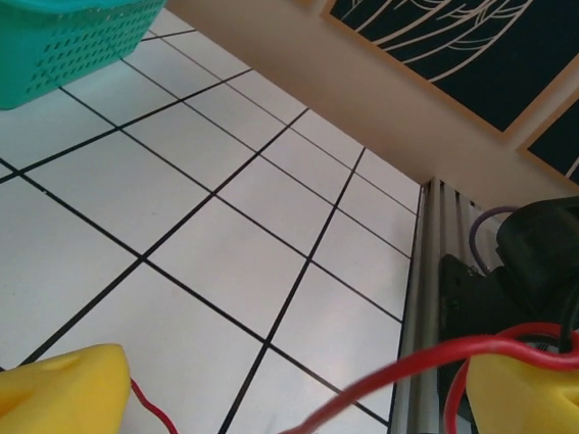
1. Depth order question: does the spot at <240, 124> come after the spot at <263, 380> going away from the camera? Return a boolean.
true
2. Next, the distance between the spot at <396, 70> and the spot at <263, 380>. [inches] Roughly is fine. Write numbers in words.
twenty inches
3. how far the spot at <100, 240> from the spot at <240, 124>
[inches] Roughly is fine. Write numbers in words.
nine inches
